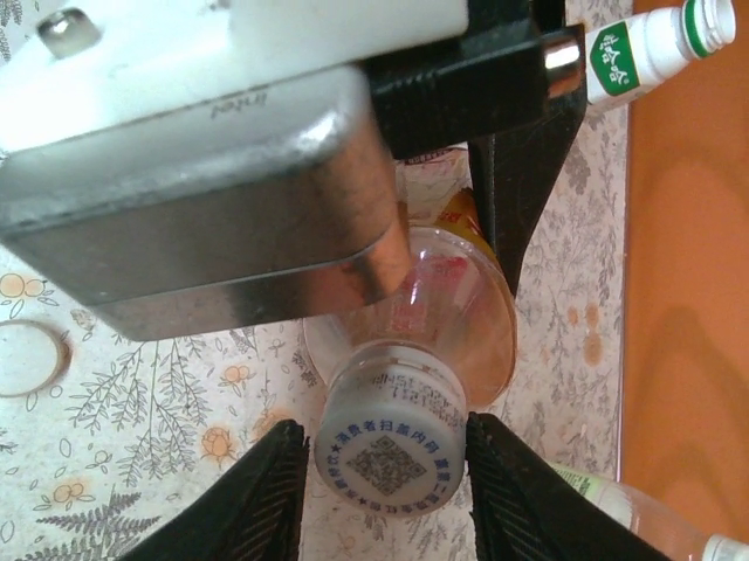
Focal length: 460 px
Q1. If you sort the small white cap at (32, 353) and the white bottle at (644, 49) by x ascending, which is at index 0, the white bottle at (644, 49) or the small white cap at (32, 353)?
A1. the small white cap

Q2. If the photo were read like a map with north at the top, which of the small white cap at (32, 353) or the white bottle at (644, 49) would be further south?
A2. the small white cap

Q3. Relative to the small white cap at (32, 353), is a leftward gripper move in the camera view a move toward or away from it?
A3. toward

Q4. Suppose a fan blew on the white bottle at (644, 49) from the side that faces away from the centre of the picture. Which way would it get pushed, right or left?
A4. left

